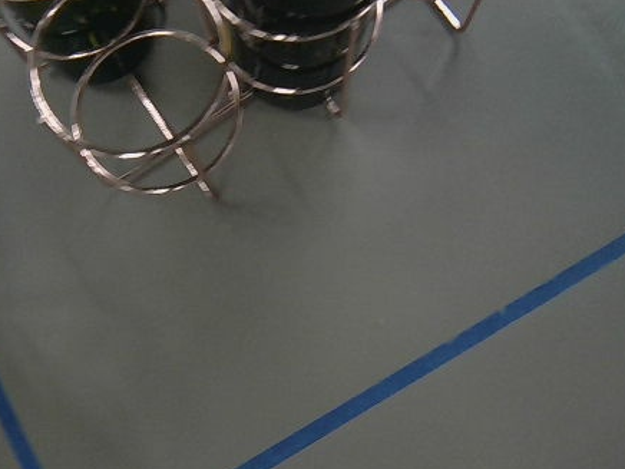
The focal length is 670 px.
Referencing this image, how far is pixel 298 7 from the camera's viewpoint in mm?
290

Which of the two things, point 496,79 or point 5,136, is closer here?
point 5,136

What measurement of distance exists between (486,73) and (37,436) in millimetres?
322

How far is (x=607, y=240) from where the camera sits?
0.38m

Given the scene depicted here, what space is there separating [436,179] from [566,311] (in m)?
0.10

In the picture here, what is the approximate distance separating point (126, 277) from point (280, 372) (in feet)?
0.33

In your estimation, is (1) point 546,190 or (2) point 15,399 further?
(1) point 546,190

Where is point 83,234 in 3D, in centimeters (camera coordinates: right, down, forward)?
(-12.8, 0.0, 36.5)

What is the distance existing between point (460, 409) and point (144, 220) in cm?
20.1

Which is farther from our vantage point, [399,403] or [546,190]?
[546,190]

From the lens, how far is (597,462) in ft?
1.18

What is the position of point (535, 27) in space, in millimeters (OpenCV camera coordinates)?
(130, -121, 406)

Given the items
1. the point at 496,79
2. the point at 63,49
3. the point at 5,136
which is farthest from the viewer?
the point at 496,79

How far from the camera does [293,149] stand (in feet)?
1.25

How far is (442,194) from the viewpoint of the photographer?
383mm

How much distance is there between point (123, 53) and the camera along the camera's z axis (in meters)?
0.37

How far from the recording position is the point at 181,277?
36.4 centimetres

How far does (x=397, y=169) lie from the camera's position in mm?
384

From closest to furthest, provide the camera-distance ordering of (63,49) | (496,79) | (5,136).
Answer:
1. (63,49)
2. (5,136)
3. (496,79)

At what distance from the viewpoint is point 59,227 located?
365 millimetres

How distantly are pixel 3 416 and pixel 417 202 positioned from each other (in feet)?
0.84

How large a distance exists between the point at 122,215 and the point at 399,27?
0.20m

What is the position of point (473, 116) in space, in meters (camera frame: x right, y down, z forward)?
(0.092, -0.067, 0.393)
